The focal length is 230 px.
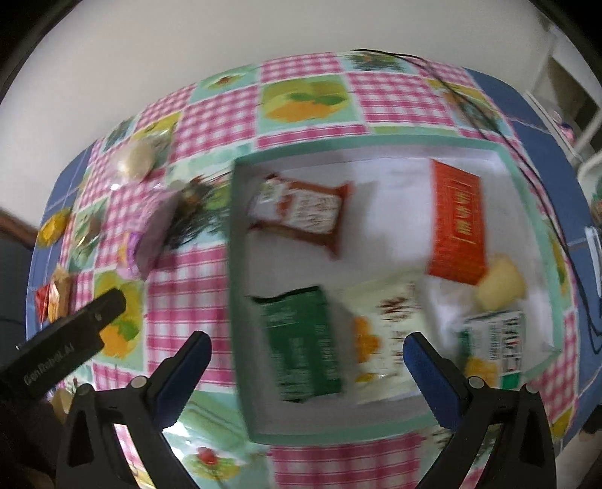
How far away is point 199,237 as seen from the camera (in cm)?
20.6

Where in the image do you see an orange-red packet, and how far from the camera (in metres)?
(456, 222), 0.164 metres

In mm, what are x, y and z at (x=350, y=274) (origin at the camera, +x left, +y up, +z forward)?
(-35, -8, 176)

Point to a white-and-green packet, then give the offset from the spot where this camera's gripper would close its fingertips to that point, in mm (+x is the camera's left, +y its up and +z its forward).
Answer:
(493, 346), offset (-135, -23, -11)

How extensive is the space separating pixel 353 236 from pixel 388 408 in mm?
141

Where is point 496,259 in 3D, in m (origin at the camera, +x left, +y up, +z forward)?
(-0.178, 0.004, 0.161)

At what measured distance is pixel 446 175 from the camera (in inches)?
6.92

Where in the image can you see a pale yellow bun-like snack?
(500, 286)

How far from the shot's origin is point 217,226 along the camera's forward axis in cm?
20.6

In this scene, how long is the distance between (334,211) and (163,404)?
0.503 ft

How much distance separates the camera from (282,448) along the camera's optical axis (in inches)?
5.65

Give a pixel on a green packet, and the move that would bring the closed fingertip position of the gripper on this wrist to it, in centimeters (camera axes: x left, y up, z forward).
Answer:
[301, 342], offset (0.3, -1.3, 1.3)

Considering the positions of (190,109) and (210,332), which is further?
(190,109)

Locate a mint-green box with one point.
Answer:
(526, 210)

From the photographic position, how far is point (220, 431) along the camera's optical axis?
153 millimetres

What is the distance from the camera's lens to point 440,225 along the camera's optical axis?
6.53 inches

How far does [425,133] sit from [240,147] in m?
0.21

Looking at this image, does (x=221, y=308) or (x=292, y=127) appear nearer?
(x=221, y=308)

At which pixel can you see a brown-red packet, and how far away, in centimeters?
(301,214), 16.7 centimeters

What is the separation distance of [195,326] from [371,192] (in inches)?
7.69

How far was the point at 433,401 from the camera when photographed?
0.07 metres

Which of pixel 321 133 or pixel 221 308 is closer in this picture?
pixel 221 308

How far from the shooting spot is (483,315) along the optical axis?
13.4 cm
